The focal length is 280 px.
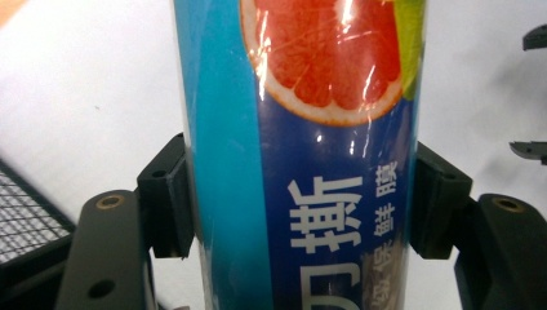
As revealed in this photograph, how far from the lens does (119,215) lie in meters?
0.07

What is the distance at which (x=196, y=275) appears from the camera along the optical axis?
23.1cm

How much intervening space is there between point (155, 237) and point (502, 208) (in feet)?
0.30

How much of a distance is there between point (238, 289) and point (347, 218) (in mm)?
32

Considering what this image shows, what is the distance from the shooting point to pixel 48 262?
64mm

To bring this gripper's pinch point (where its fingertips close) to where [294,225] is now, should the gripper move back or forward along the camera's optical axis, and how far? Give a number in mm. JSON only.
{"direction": "back", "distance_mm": 50}

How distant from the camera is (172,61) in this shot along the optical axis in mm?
259

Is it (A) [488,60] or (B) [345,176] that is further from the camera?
(A) [488,60]

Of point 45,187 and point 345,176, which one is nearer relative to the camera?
point 345,176

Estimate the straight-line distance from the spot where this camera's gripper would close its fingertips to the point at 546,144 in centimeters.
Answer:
19.6

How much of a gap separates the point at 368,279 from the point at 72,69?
30.3 cm

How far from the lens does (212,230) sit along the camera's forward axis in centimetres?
6.9

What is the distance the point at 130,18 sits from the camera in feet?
0.88

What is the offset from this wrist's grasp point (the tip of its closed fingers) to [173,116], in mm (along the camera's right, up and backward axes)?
(-99, 40, -137)

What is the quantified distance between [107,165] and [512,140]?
0.35m

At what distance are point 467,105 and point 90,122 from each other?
1.103ft

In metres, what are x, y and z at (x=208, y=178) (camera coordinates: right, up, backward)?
(-0.015, -0.006, -0.067)

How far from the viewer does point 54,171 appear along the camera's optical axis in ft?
0.79

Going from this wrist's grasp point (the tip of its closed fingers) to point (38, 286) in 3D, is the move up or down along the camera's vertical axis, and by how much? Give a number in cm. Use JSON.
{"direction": "down", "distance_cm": 2.2}

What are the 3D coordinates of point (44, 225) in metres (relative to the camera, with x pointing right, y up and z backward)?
(-0.192, -0.060, -0.234)

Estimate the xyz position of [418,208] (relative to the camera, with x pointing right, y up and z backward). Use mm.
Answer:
(44, -16, -84)

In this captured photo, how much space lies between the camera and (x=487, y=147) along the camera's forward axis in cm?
23.8

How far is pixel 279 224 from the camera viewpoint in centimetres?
6.2

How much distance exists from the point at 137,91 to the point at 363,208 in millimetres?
249
